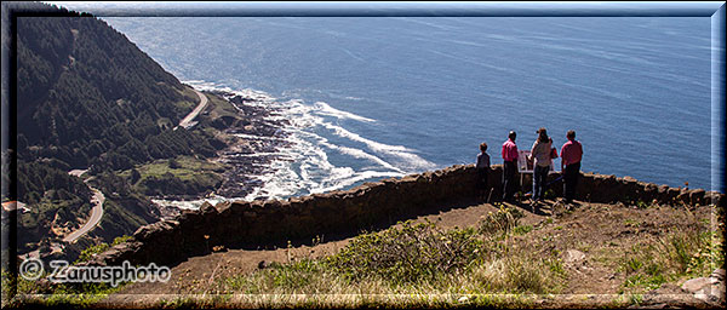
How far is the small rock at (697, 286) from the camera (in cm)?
590.2
